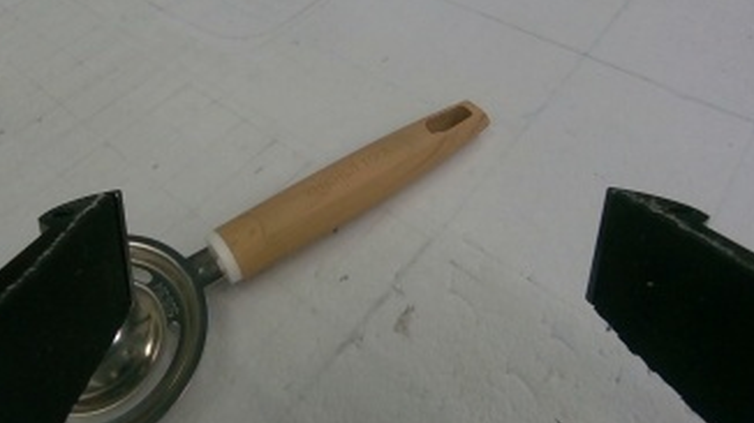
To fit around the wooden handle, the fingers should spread 20 millimetres.
